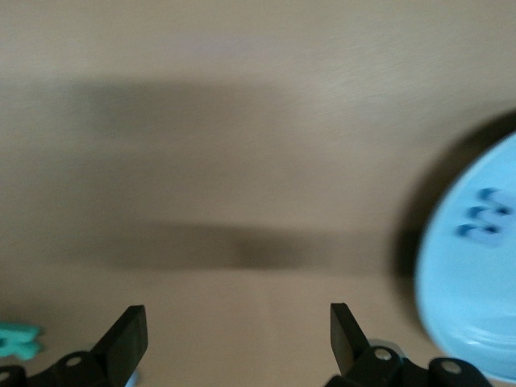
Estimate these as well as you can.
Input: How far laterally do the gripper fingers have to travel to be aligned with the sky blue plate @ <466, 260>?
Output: 6.2 inches to the right
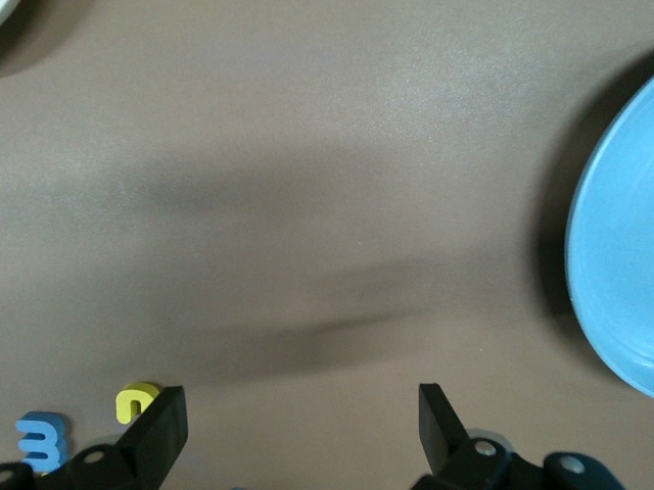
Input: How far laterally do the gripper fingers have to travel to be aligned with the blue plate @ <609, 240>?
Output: 6.1 inches to the right
